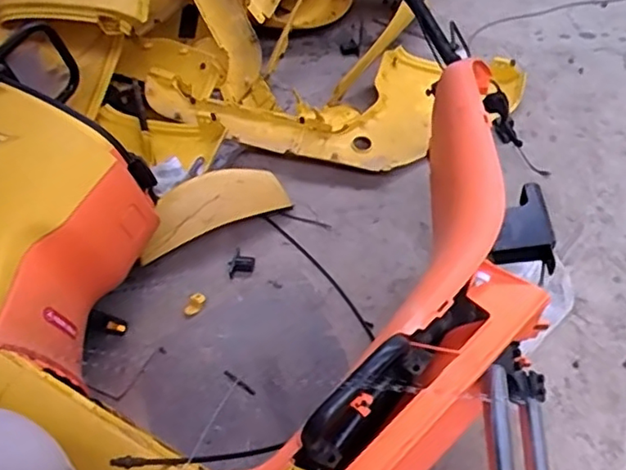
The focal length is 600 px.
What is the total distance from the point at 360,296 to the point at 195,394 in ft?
1.093

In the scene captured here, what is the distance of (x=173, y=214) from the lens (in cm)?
108.1

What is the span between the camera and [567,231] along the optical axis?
1.177 metres

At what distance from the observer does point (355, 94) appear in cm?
148.8

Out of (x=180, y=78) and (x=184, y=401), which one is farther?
(x=180, y=78)

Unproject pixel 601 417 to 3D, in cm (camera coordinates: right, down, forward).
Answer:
(43.6, 27.6, 92.2)

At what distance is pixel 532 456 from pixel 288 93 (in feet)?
3.457

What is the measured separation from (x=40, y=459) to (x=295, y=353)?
61.1cm

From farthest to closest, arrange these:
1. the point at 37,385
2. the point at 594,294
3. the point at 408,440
the point at 594,294
the point at 37,385
the point at 408,440

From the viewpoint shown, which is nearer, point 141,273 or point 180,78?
point 141,273

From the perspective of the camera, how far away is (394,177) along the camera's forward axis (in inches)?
51.09

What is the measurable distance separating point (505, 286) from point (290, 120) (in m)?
0.797

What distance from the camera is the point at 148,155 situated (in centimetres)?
122.0

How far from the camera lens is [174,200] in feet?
3.561

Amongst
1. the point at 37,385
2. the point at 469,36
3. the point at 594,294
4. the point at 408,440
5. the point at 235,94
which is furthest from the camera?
the point at 469,36

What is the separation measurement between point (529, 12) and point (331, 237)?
103.9 centimetres

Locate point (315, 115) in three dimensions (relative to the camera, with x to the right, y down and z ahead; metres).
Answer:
(0.005, -0.265, 1.343)

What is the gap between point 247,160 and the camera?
1.305 m

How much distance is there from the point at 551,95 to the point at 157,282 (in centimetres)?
104.5

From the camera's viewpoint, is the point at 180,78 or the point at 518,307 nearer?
the point at 518,307

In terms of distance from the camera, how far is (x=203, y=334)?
3.381ft

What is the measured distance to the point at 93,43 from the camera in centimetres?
123.1

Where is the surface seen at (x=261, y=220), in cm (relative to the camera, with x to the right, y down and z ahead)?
(-10.2, -2.8, 118.5)
